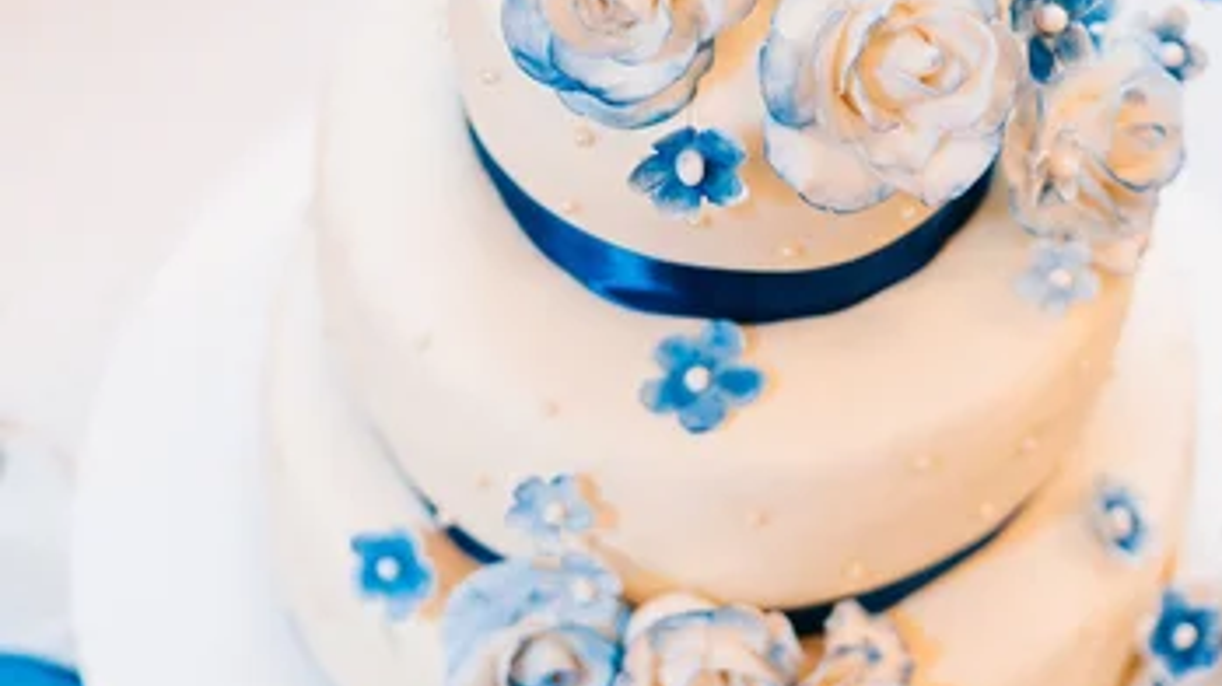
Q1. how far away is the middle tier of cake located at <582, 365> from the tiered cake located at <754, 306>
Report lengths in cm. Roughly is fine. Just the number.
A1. 5

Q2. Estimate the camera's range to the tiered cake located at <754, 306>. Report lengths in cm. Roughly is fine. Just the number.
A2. 84

